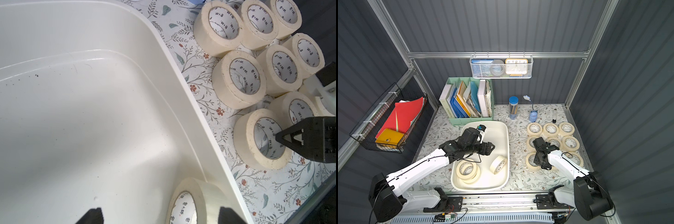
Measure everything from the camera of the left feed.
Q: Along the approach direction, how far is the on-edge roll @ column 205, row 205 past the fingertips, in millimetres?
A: 48
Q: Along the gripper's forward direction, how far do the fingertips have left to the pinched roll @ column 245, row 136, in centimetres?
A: 20.2
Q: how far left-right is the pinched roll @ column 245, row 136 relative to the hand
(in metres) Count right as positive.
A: 0.170
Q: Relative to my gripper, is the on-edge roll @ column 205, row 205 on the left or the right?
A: right
